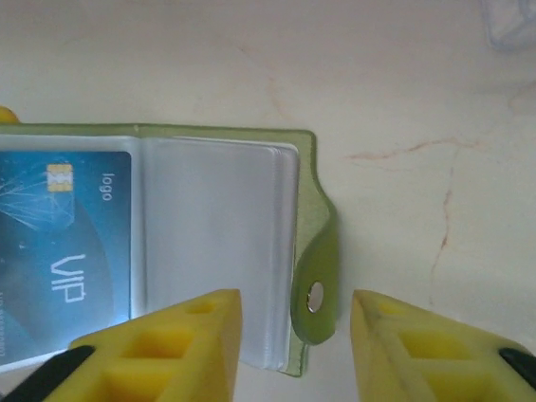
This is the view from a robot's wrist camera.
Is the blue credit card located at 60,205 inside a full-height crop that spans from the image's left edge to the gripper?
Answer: yes
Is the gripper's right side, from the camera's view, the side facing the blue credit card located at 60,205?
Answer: no
